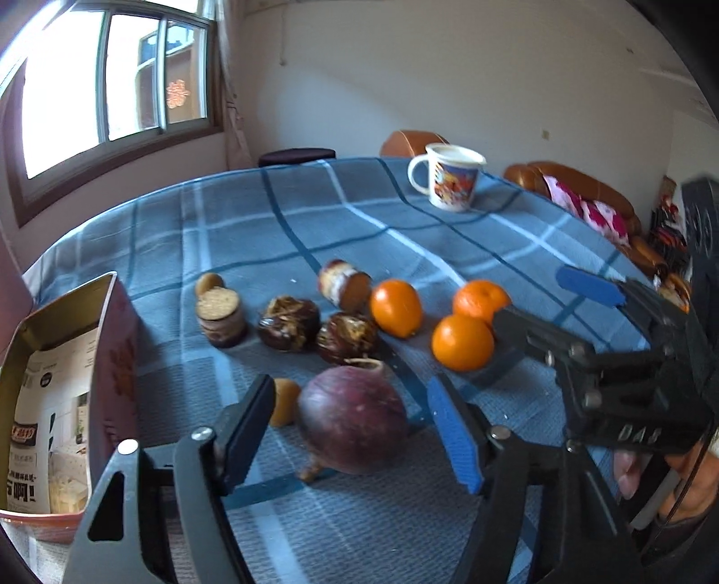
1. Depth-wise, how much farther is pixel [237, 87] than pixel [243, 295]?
About 1410 millimetres further away.
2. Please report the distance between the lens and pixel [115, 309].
Its depth is about 147 millimetres.
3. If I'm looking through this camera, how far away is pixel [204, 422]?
132 millimetres from the camera.
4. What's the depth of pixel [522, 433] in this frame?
Roughly 129 millimetres from the viewpoint.
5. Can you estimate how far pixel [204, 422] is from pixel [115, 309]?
Straight line: 112 millimetres.
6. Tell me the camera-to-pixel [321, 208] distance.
371 millimetres or so.
